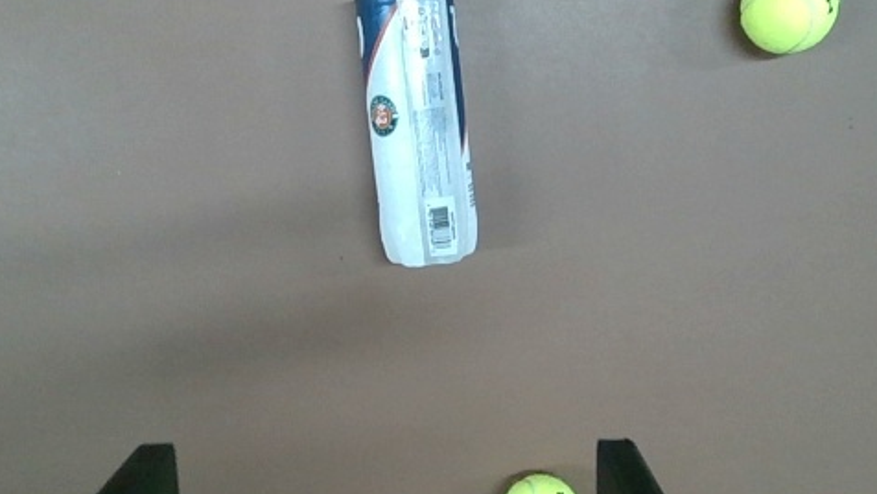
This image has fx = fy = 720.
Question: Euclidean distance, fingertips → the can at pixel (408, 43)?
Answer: 14.7 inches.

